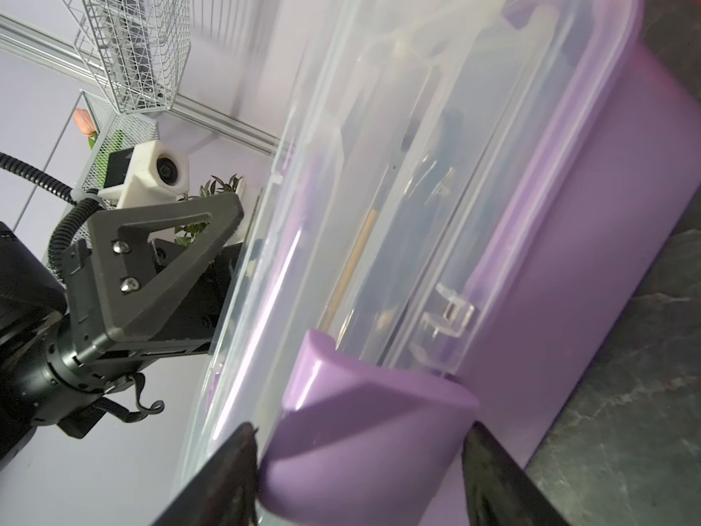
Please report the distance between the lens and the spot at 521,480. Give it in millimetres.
Estimated at 72 millimetres.
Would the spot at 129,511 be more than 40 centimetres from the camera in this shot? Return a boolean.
true
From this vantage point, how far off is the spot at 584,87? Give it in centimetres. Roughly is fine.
Depth: 7 centimetres.
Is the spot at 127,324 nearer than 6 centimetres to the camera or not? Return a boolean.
false
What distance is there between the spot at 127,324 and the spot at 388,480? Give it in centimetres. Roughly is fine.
I get 11 centimetres.
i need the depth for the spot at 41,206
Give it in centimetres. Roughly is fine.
The spot at 41,206 sits about 57 centimetres away.
